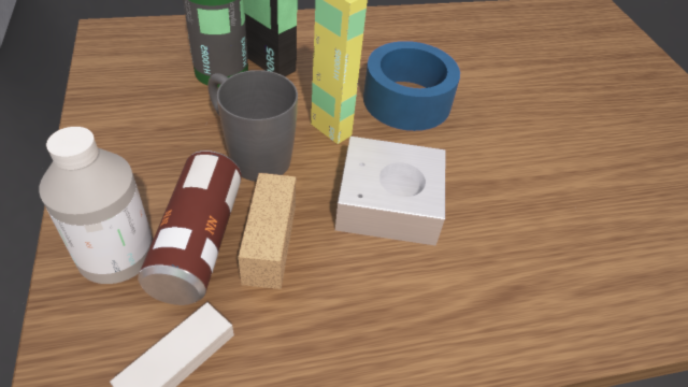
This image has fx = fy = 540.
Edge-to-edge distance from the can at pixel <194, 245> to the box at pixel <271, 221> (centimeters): 2
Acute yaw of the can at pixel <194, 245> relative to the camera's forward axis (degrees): 1
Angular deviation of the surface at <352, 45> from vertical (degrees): 0
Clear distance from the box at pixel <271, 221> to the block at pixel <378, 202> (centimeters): 4
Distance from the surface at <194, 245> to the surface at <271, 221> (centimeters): 7
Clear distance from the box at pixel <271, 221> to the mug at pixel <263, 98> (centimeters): 2
